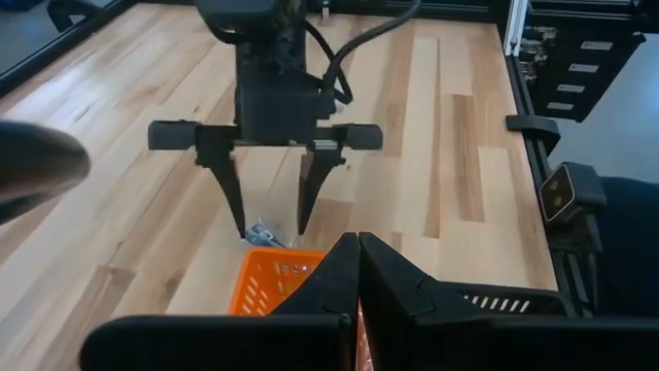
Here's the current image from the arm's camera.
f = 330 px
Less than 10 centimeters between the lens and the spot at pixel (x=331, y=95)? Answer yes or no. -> No
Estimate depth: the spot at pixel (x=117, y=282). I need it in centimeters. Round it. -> 30 centimeters
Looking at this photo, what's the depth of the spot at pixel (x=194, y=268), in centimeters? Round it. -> 31 centimeters
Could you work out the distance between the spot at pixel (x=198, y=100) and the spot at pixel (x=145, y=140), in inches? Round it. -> 4 inches
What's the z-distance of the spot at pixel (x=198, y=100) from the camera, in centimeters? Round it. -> 48 centimeters
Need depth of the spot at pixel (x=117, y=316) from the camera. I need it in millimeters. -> 282 millimeters
